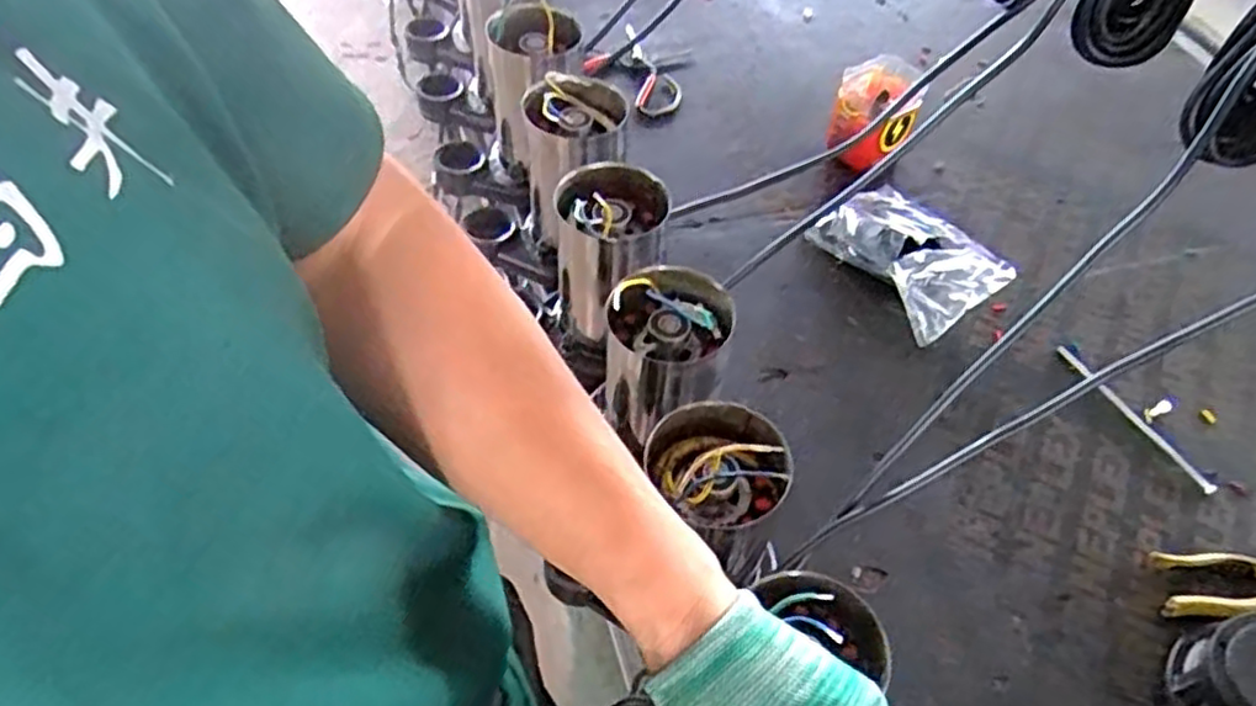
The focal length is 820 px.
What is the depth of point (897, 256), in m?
0.852
